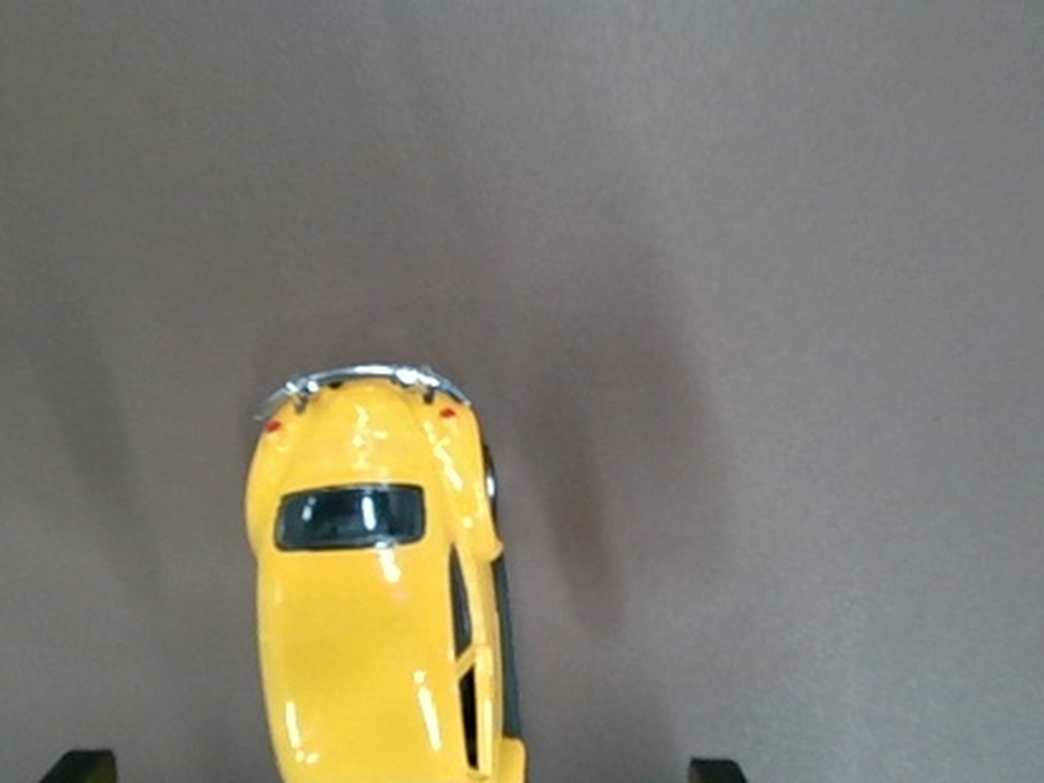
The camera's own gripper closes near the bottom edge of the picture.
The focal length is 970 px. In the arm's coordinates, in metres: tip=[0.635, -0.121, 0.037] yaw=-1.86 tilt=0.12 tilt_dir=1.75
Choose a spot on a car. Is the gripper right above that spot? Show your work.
Car: pixel (390, 661)
Going straight down, the gripper lands at: (414, 769)
Gap right in the picture ≈ -0.004 m
Gap up in the picture ≈ 0.020 m
Picture right, in the arm's axes = (cos(yaw), sin(yaw)) = (cos(-1.86), sin(-1.86)) = (-0.285, -0.958)
Picture up, in the arm's axes = (-sin(yaw), cos(yaw)) = (0.958, -0.285)
Move = gap right × picture right + gap up × picture up = -0.004 × (-0.285, -0.958) + 0.020 × (0.958, -0.285) = (0.020, -0.002) m
Target = tip + move = (0.635, -0.121) + (0.020, -0.002) = (0.655, -0.123) m
Length of the move = √(0.020² + (-0.002)²) = 0.02010 m
Lined up (within 0.02 m)? 0.02010 ≥ 0.02, so no
